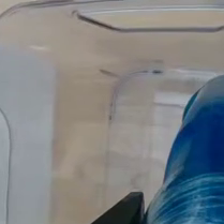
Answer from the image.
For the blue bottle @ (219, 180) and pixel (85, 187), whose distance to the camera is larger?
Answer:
pixel (85, 187)
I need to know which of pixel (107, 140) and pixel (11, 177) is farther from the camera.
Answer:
pixel (11, 177)
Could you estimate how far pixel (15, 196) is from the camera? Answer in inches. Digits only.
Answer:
12.3
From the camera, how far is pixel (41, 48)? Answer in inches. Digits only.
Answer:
12.0
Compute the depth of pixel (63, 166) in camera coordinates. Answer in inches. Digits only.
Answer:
11.3
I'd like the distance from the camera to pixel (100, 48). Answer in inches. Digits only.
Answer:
10.8
